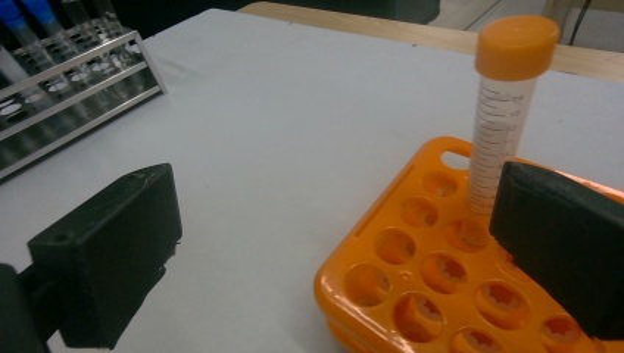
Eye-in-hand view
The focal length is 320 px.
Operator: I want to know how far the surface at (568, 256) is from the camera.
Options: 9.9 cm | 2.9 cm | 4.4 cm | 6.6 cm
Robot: 6.6 cm
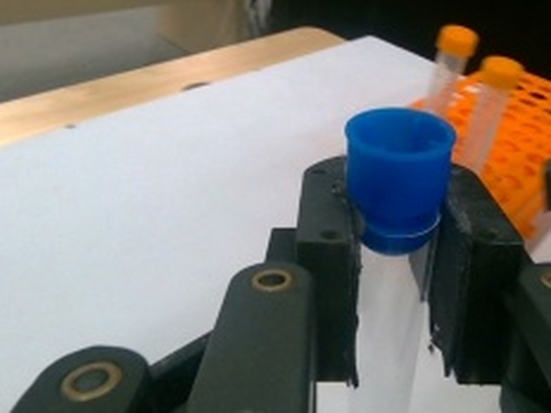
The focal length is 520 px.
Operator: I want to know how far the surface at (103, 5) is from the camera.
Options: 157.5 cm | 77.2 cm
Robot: 157.5 cm
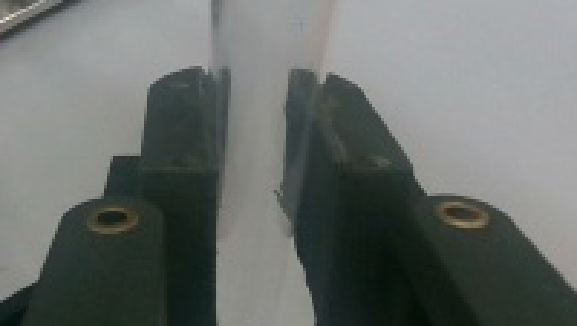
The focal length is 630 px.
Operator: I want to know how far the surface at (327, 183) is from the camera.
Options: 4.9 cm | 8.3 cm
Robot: 8.3 cm
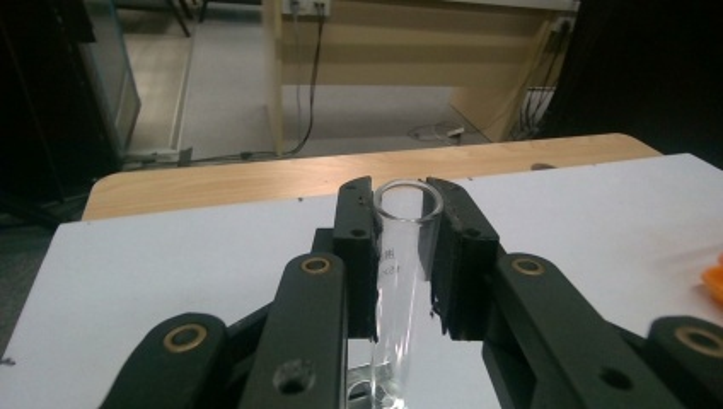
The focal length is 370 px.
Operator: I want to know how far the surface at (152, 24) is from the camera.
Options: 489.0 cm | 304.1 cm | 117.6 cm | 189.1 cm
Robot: 304.1 cm
